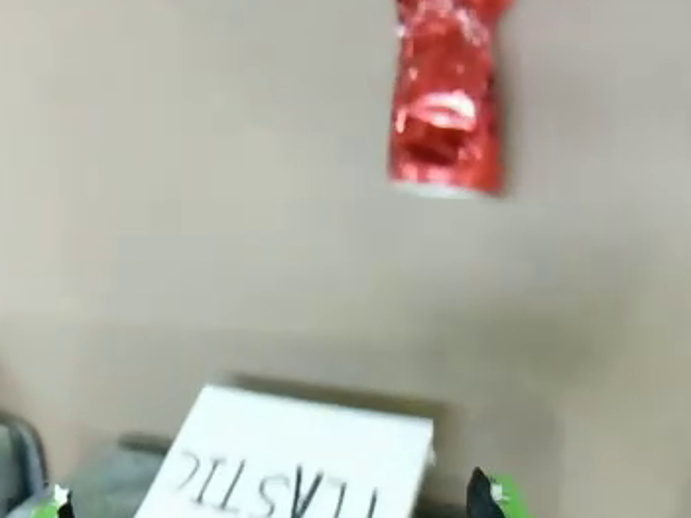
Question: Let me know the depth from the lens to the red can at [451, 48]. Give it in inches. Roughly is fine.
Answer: 11

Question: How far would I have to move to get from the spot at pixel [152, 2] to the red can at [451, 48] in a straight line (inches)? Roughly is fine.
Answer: 7

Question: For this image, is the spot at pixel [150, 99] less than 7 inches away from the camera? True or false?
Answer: false

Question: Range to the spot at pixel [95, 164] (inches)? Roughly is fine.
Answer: 16

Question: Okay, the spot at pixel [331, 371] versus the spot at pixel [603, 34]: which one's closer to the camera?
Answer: spot at pixel [603, 34]

